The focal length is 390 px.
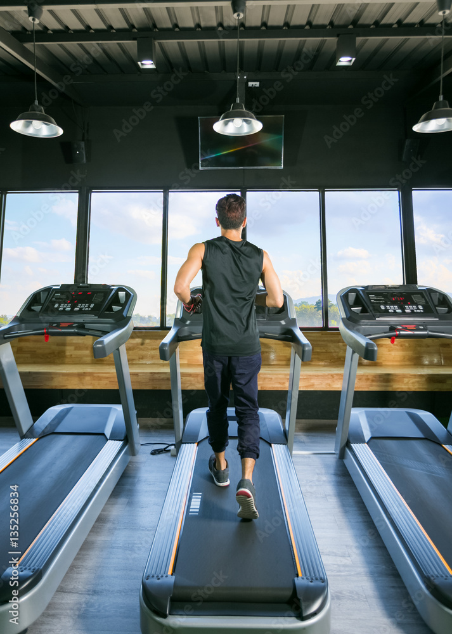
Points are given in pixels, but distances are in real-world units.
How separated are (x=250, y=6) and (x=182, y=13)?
2.09 ft

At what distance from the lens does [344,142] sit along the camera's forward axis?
4.87 meters

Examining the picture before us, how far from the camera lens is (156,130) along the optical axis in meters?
4.90

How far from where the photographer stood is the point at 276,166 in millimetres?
4633

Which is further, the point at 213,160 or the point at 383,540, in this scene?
the point at 213,160

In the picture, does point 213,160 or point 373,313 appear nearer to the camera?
point 373,313

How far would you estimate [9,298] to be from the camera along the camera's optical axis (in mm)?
5148

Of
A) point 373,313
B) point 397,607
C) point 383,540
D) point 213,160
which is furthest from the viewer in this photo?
point 213,160

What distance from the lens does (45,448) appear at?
2924 millimetres

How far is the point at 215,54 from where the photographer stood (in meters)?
4.21

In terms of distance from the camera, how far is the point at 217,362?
2.11 meters

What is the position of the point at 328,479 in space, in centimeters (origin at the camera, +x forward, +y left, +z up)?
(301, -78, -125)

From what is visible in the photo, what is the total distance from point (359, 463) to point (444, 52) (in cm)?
432

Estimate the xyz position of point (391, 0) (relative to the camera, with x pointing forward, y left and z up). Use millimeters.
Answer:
(3238, -1369, 2614)

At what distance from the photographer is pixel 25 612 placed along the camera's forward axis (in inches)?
62.3

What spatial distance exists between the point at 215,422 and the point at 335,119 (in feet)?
14.1

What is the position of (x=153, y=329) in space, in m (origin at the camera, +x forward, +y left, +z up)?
(4.86, 0.90, -0.16)

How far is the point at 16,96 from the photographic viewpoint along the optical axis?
4902 mm

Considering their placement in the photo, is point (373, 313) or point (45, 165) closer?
point (373, 313)

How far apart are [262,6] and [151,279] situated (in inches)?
119

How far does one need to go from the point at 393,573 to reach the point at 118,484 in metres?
1.91

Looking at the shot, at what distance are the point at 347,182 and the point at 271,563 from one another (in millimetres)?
4370

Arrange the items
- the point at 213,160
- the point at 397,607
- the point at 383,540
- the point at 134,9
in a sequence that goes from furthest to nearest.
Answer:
the point at 213,160 > the point at 134,9 > the point at 383,540 > the point at 397,607
